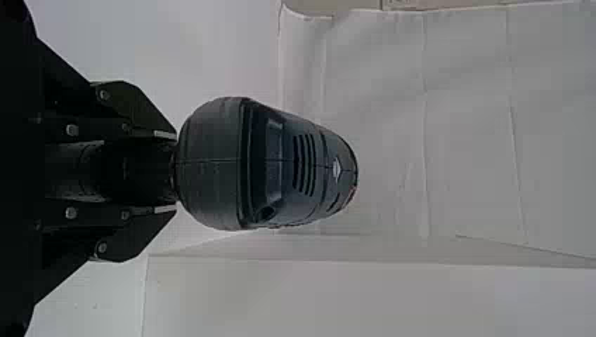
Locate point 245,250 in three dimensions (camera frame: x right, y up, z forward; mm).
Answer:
(-54, -84, 317)

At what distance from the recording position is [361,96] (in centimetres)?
88.9

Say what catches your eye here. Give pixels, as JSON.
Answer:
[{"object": "drill", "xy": [211, 164]}]

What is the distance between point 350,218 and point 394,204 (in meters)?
0.124

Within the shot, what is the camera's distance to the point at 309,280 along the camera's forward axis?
24.8 cm

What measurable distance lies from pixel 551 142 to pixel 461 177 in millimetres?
253

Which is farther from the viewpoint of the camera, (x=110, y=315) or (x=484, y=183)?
(x=484, y=183)

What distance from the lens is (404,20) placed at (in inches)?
36.02

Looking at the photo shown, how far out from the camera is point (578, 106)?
0.811 meters

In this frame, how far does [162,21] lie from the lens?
306 millimetres

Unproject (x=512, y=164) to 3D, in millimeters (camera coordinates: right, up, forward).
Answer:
(575, 15, 805)

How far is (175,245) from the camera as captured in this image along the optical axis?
31.5 centimetres

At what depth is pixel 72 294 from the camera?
0.194m

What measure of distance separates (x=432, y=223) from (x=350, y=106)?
0.398 metres

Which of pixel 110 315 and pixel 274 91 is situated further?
pixel 274 91

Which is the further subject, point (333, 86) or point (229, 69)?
point (333, 86)

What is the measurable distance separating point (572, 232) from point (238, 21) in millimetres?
931

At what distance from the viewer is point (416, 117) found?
33.84 inches
